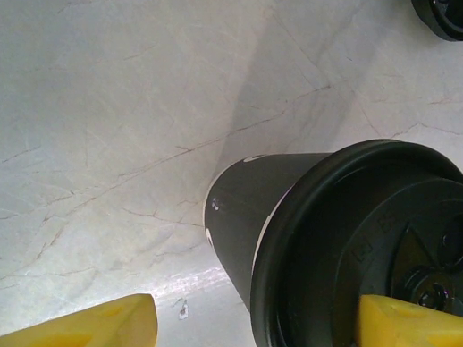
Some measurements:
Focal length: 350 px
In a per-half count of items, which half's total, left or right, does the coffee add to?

Right

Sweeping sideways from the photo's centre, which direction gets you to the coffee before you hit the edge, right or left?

Right

